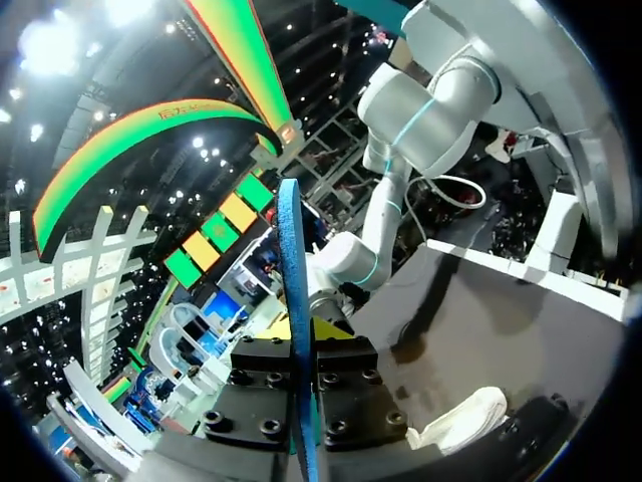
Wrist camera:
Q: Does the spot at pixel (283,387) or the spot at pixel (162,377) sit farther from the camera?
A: The spot at pixel (162,377)
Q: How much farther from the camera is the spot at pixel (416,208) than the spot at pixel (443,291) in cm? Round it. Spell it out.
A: One hundred seventy-three centimetres
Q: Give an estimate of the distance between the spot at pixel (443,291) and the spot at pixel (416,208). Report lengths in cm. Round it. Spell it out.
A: One hundred ninety-nine centimetres
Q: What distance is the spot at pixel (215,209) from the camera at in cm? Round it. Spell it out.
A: Seven hundred twenty-eight centimetres
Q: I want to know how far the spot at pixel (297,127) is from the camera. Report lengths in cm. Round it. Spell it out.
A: Six hundred seventy-four centimetres
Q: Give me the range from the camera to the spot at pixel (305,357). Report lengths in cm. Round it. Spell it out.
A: Nine centimetres
